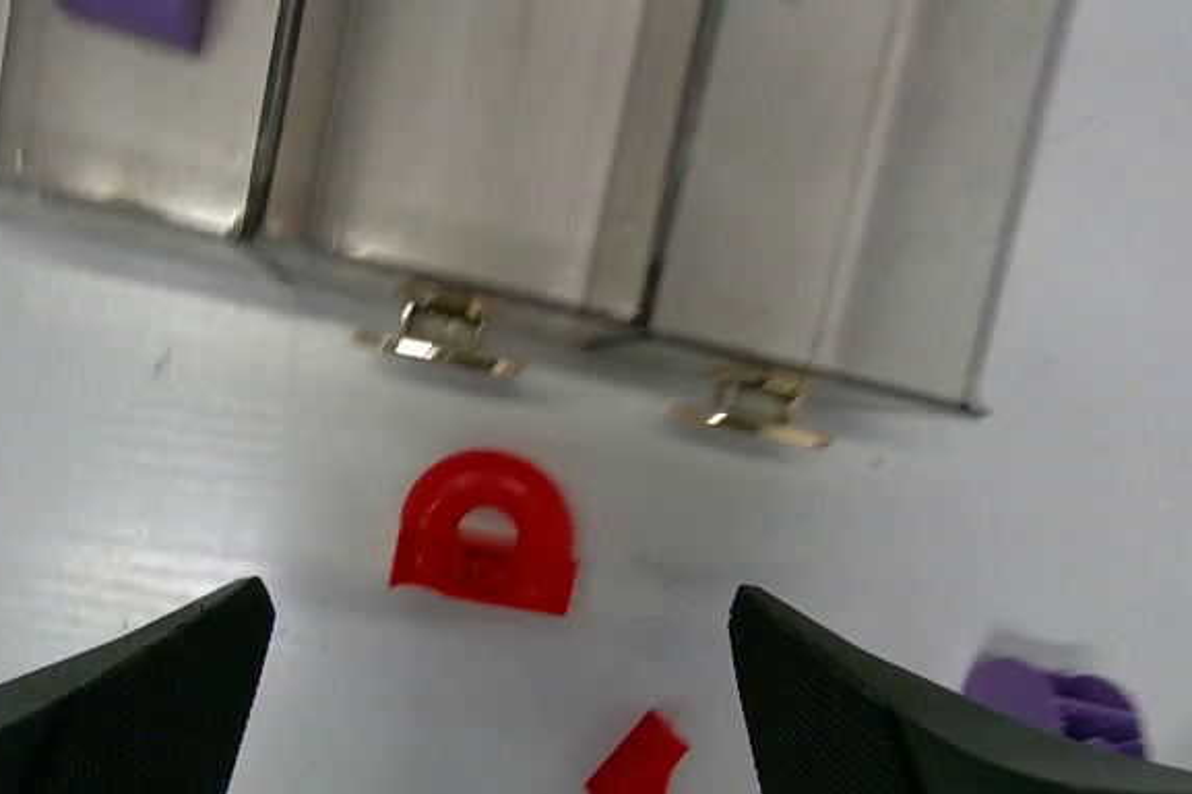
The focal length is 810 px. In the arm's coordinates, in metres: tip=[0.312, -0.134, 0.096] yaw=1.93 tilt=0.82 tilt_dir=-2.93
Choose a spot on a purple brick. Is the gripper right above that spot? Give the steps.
Purple brick: at (174, 32)
Spot straight below the gripper: (468, 552)
Offset right in the image ≈ -0.072 m
Offset up in the image ≈ 0.125 m
Image right, in the arm's axes = (cos(yaw), sin(yaw)) = (cos(1.93), sin(1.93)) = (-0.352, 0.936)
Image up, in the arm's axes = (-sin(yaw), cos(yaw)) = (-0.936, -0.352)
Move = offset right * image right + offset up * image up = -0.072 * (-0.352, 0.936) + 0.125 * (-0.936, -0.352) = (-0.092, -0.111) m
New position = tip + move = (0.312, -0.134) + (-0.092, -0.111) = (0.220, -0.245) m
Length of the move = sqrt((-0.092)^2 + (-0.111)^2) = 0.144 m
Lined up (within 0.02 m)? 0.144 >= 0.02, so no
